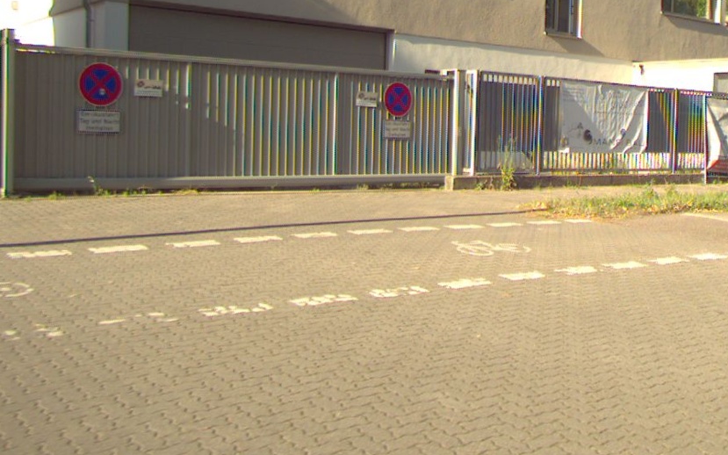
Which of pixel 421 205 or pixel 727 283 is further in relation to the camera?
pixel 421 205

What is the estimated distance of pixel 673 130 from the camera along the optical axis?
18659mm

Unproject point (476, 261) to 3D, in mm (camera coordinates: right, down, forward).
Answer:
(1093, 314, 8351)

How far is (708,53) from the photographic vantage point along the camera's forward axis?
26517 millimetres

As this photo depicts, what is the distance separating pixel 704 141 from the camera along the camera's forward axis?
63.3 ft

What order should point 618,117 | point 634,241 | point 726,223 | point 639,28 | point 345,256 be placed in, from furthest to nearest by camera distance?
point 639,28
point 618,117
point 726,223
point 634,241
point 345,256

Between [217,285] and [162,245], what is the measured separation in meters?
1.91

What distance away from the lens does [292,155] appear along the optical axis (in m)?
14.4

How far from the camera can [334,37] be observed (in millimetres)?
19764

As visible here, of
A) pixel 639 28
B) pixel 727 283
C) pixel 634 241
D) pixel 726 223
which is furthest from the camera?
pixel 639 28

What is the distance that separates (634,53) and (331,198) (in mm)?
15051

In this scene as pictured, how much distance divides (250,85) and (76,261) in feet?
21.1

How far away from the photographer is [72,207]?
11.0 m

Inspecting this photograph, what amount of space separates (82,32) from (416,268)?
12574mm

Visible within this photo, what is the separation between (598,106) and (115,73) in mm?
9371

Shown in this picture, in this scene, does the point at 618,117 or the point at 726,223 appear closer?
the point at 726,223

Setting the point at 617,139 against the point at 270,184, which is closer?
the point at 270,184

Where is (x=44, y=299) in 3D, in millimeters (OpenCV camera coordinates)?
(-2214, 468, 6562)

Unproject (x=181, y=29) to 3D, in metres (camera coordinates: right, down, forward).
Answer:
(-3.64, -3.87, 18.00)

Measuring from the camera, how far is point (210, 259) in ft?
26.6

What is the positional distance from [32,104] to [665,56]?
19.2 m

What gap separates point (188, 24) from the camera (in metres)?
18.0

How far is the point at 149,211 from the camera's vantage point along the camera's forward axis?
10.9 metres
